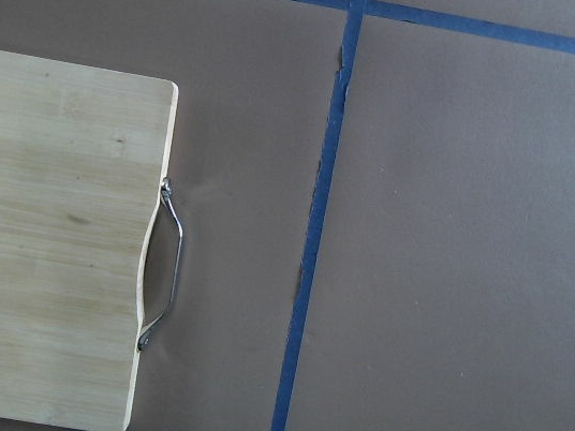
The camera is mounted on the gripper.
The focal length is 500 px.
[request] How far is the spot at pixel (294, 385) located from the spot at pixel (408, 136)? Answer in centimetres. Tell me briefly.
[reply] From the spot at pixel (294, 385) to the spot at pixel (408, 136) it is 19.1 cm.
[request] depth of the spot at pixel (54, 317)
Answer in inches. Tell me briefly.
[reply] The distance from the camera to the spot at pixel (54, 317) is 13.0 in.
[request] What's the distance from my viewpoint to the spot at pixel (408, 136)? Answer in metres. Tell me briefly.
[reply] Measured from the camera, the spot at pixel (408, 136) is 0.339 m away.
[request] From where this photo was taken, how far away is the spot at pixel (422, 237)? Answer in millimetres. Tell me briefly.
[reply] The camera sees the spot at pixel (422, 237) at a depth of 347 mm.
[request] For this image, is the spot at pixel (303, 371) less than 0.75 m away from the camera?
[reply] yes
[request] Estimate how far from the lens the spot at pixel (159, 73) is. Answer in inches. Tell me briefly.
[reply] In camera coordinates, the spot at pixel (159, 73) has a depth of 13.0 in.
